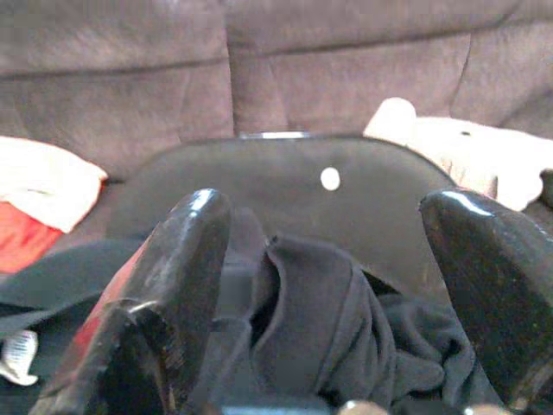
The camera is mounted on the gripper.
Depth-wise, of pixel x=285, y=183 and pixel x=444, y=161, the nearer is pixel x=285, y=183.
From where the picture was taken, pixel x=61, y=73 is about 96 cm away.
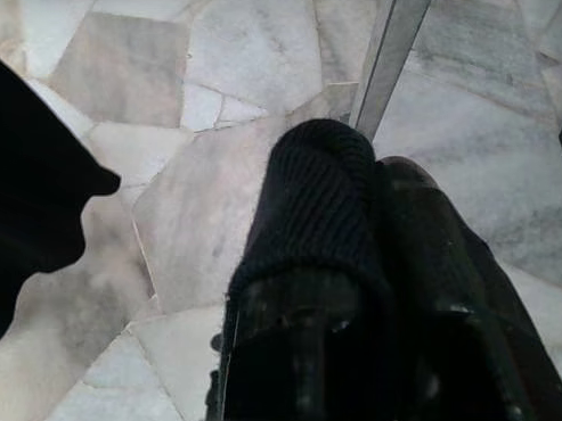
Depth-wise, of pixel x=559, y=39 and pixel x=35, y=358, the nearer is pixel x=35, y=358.
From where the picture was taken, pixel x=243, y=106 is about 88 cm away.
